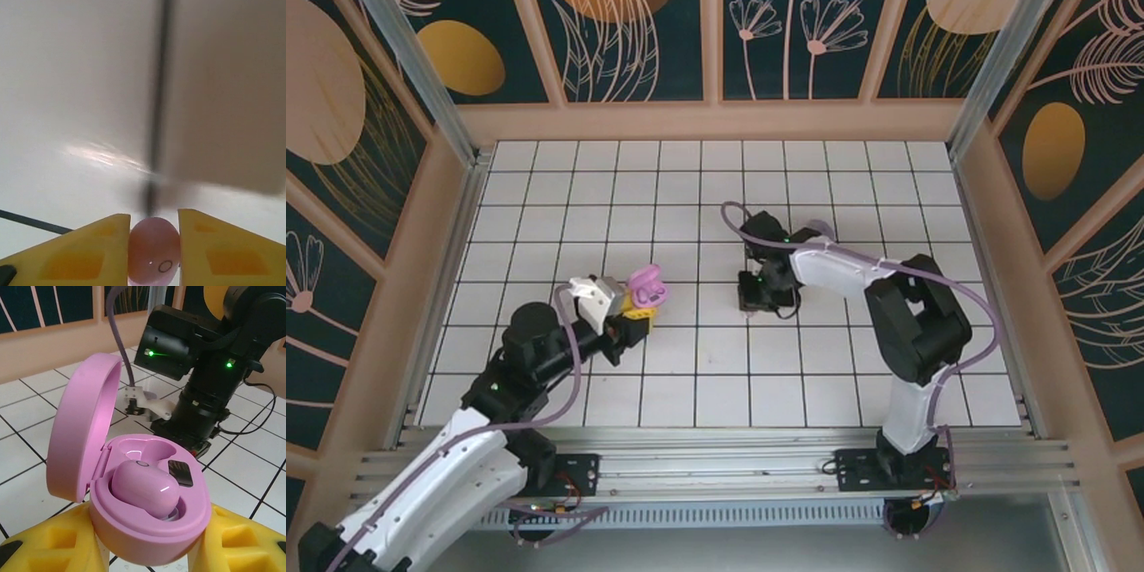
up/down move to align with the loose earbud at pixel (154, 254) (tool frame) = 0.4 cm down.
